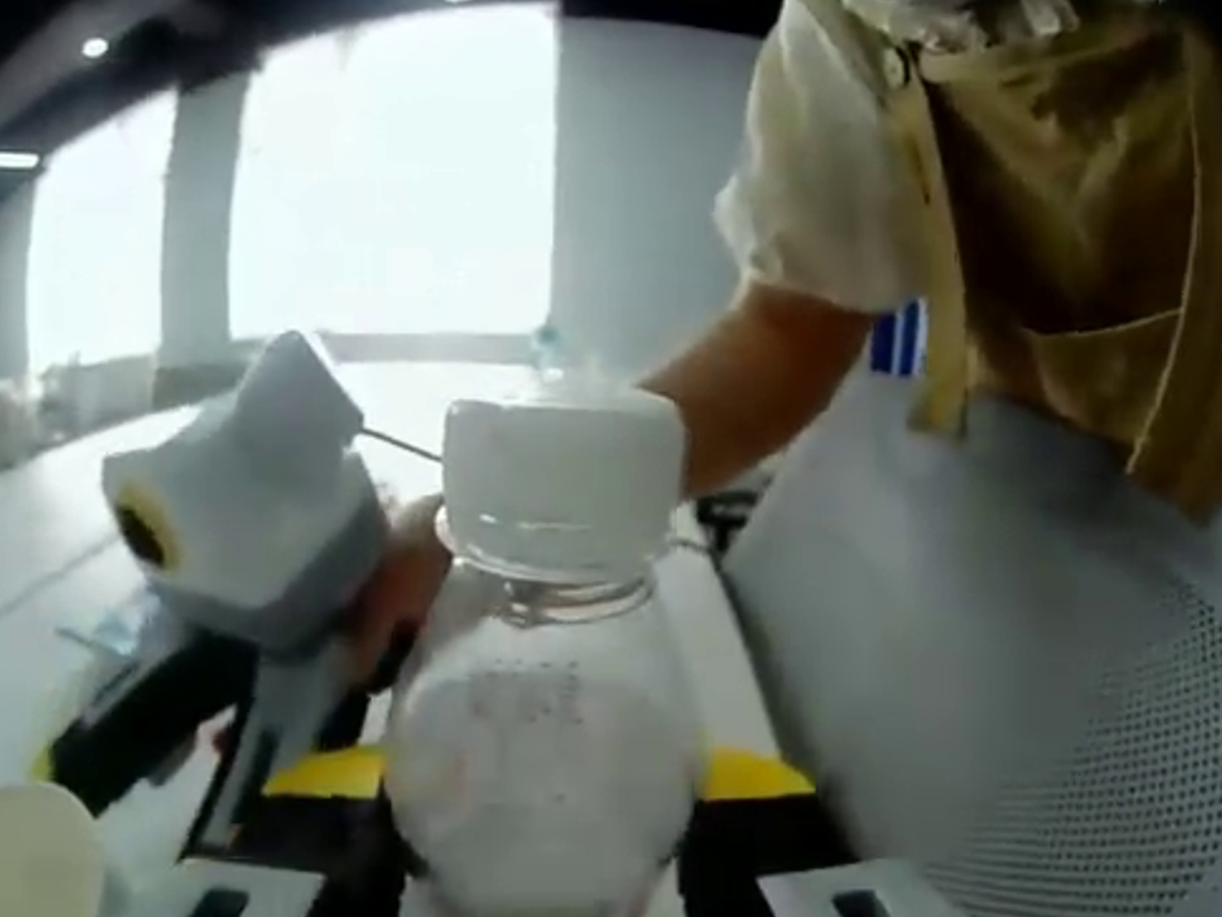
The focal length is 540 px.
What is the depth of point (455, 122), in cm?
201.3
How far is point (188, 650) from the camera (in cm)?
14.8
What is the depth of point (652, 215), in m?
2.072
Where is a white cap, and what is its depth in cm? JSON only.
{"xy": [559, 481], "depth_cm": 6.9}
